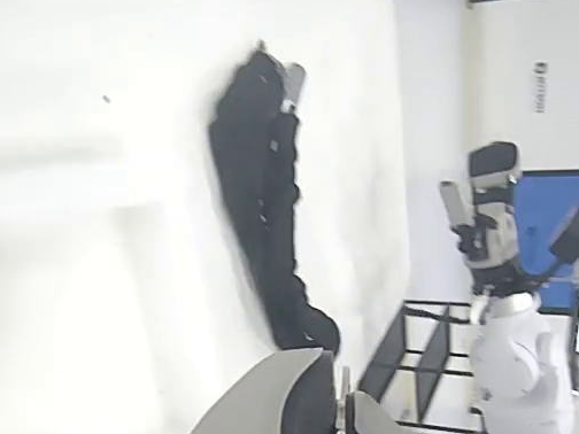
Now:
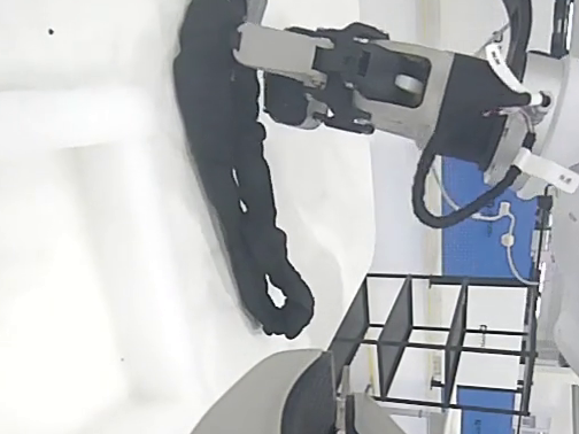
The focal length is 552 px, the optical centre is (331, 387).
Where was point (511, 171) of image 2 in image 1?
moved
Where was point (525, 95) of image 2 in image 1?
moved
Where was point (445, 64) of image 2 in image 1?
moved
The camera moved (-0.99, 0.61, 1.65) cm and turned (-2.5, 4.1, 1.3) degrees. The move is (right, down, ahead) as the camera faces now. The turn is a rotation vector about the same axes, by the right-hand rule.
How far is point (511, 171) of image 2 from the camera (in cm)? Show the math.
In image 1: it moved, so can't triangulate
Estimated depth ≈ 31.3 cm
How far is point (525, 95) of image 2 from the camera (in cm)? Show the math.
In image 1: it moved, so can't triangulate
Estimated depth ≈ 29.5 cm
